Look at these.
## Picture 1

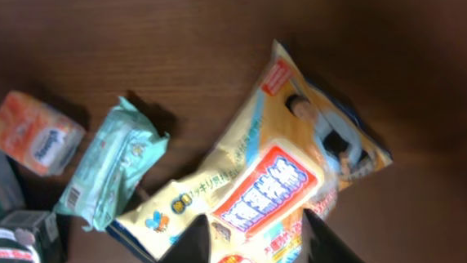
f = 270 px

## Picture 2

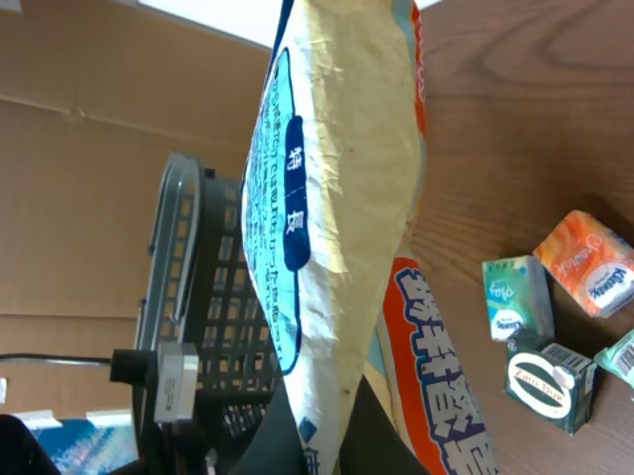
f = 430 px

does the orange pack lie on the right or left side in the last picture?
right

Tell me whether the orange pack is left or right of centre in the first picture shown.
left

